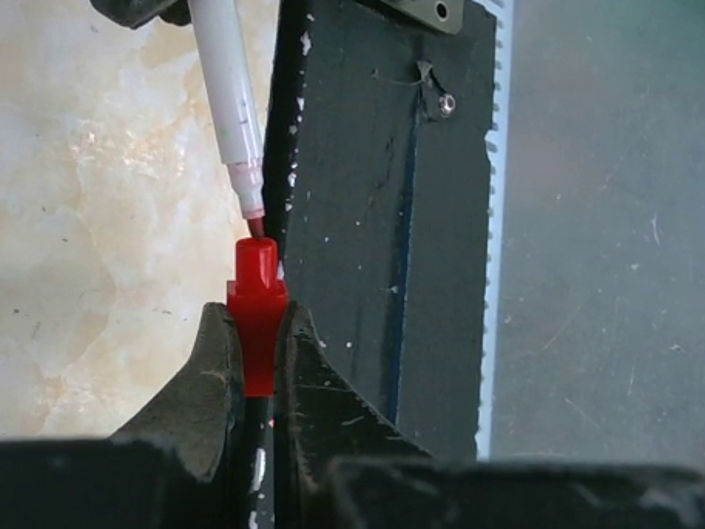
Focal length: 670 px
From the lens, the spot at <286, 198> is about 9.7 inches away.
The camera sees the spot at <701, 367> at a depth of 18.8 inches.
The spot at <574, 326> is at a depth of 14.7 inches.
The scene depth at the spot at <519, 131> is 13.6 inches.
Out of the spot at <421, 199> and the spot at <158, 312>, the one further from the camera is the spot at <421, 199>.
The spot at <330, 204> has a depth from the camera of 10.2 inches.
In the real scene, the spot at <574, 326> and the spot at <701, 367> are separated by 6.2 inches, point to point.
